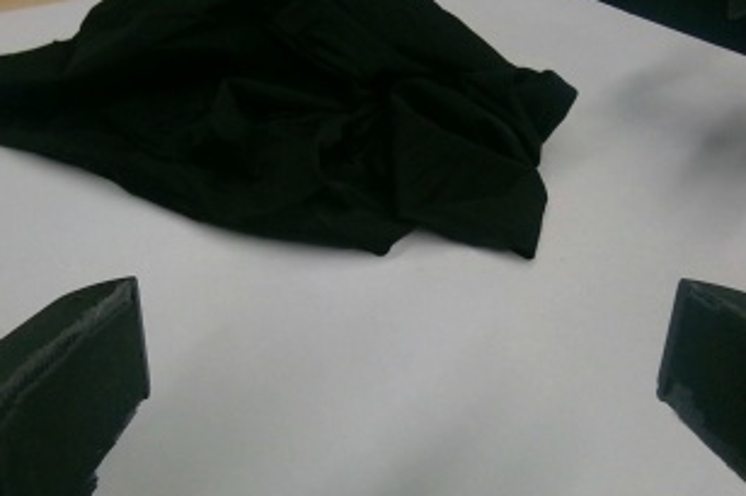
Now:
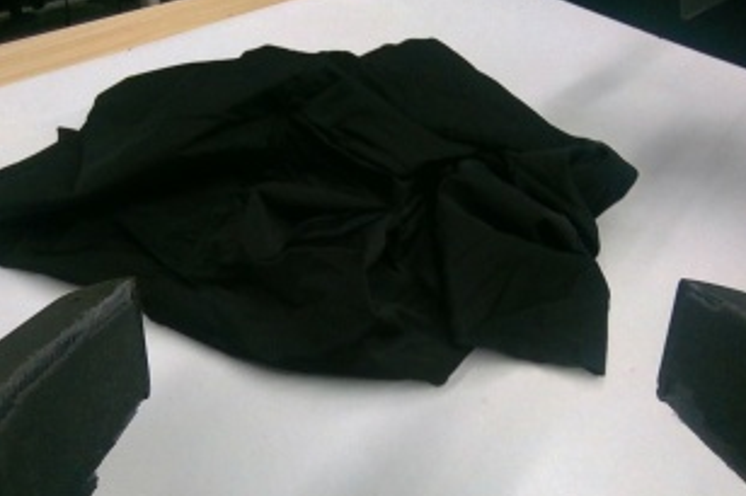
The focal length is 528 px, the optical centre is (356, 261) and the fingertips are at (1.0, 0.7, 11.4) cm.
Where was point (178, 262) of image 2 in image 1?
[154, 146]
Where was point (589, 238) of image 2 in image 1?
[531, 147]
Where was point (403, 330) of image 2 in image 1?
[351, 206]
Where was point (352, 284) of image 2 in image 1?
[304, 155]
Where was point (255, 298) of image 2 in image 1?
[219, 173]
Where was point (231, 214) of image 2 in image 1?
[205, 110]
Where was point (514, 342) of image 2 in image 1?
[453, 225]
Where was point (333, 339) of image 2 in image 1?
[284, 201]
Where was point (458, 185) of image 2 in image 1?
[409, 88]
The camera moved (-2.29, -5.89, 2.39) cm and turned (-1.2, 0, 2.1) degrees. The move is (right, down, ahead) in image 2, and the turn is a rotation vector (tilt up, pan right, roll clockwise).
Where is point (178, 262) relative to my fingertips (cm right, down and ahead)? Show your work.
Same point in image 1: (154, 146)
Lens distortion: small
Corrected for the turn = (154, 146) rotated by (1.2, 0, -2.1) degrees = (149, 142)
Parallax in y = 142 - 262 = -120 px
Pixels from centre = 142 - 261 = -119 px
Depth = (focal length · move down - pixels from centre · move ahead) / parallax = (528 · (-5.89) - (-119) · 2.39) / (-120) = (-3109.92 - (-284.41)) / (-120) = -2825.51 / (-120) = 23.5 cm
Right of the camera = (x - centre x) · depth / focal length = (178 - 356) · 23.5 / 528 = -7.9 cm
Down from the camera = (y - centre y) · depth / focal length = (262 - 261) · 23.5 / 528 = 0.0 cm
From the fingertips = (right, down, depth) - fingertips = (-7.9, 0.0, 23.5) - (1.0, 0.7, 11.4) = (-8.9, -0.7, 12.1) cm
Between the fingers? no
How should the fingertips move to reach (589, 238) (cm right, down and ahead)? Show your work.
Same point in image 1: (531, 147)
Lens distortion: small
Corrected for the turn = (531, 147) rotated by (1.2, 0, -2.1) degrees = (527, 129)
Parallax in y = 129 - 238 = -109 px
Pixels from centre = 129 - 261 = -132 px
Depth = (focal length · move down - pixels from centre · move ahead) / parallax = (528 · (-5.89) - (-132) · 2.39) / (-109) = (-3109.92 - (-315.48)) / (-109) = -2794.44 / (-109) = 25.6 cm
Right of the camera = (x - centre x) · depth / focal length = (589 - 356) · 25.6 / 528 = 11.3 cm
Down from the camera = (y - centre y) · depth / focal length = (238 - 261) · 25.6 / 528 = -1.1 cm
From the fingertips = (right, down, depth) - fingertips = (11.3, -1.1, 25.6) - (1.0, 0.7, 11.4) = (10.3, -1.8, 14.2) cm
Between the fingers? no
